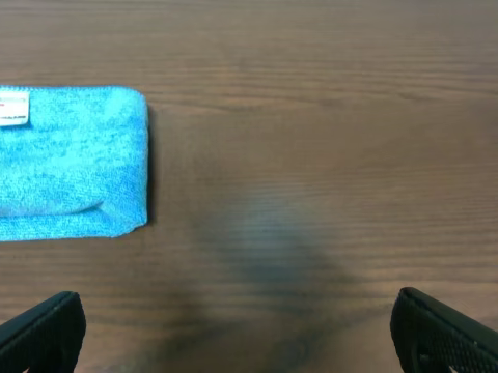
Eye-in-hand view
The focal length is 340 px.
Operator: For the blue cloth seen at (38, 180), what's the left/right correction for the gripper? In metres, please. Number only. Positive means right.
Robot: -0.121
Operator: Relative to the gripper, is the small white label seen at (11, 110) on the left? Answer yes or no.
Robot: Yes
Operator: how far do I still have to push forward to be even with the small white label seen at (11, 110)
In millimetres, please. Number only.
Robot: 173
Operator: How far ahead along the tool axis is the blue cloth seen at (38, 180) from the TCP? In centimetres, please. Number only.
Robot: 12.0
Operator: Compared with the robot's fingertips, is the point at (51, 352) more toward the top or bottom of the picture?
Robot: Bottom
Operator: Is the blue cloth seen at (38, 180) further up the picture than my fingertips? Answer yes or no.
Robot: Yes
